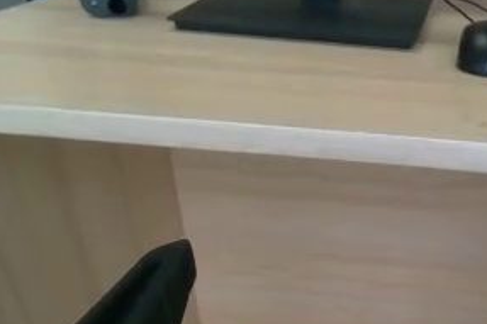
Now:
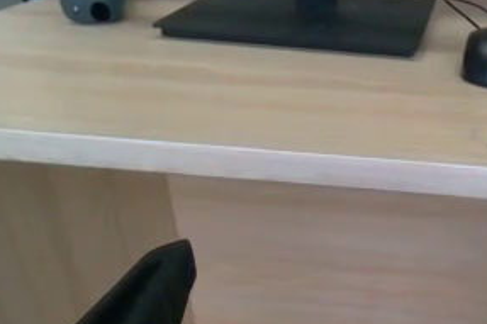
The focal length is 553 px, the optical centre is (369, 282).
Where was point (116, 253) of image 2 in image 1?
[124, 241]
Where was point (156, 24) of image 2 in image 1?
[170, 18]
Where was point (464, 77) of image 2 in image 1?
[459, 66]
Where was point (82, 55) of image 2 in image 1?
[101, 44]
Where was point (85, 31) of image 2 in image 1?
[103, 24]
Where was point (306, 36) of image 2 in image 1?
[311, 29]
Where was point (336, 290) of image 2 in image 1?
[337, 281]
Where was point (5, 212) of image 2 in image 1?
[23, 196]
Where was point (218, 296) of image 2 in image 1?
[221, 286]
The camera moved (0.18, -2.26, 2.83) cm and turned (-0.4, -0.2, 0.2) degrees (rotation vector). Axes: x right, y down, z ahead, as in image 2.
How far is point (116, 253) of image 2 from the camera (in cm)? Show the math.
In image 1: (124, 241)
Lens distortion: small
Corrected for the turn = (124, 241) rotated by (0.4, 0.2, -0.2) degrees = (126, 238)
Disparity in y = 238 - 253 = -15 px
Pixels from centre = 238 - 282 = -44 px
Depth = (focal length * move down - pixels from centre * move ahead) / disparity = (553 * (-2.26) - (-44) * 2.83) / (-15) = (-1249.78 - (-124.52)) / (-15) = -1125.26 / (-15) = 75.0 cm
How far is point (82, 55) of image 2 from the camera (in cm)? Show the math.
In image 1: (101, 44)
Lens distortion: small
Corrected for the turn = (101, 44) rotated by (0.4, 0.2, -0.2) degrees = (102, 41)
Disparity in x = 102 - 82 = 20 px
Pixels from centre = 102 - 369 = -267 px
Depth = (focal length * move right - pixels from centre * move ahead) / disparity = (553 * 0.18 - (-267) * 2.83) / 20 = (99.54 - (-755.61)) / 20 = 855.15 / 20 = 42.8 cm
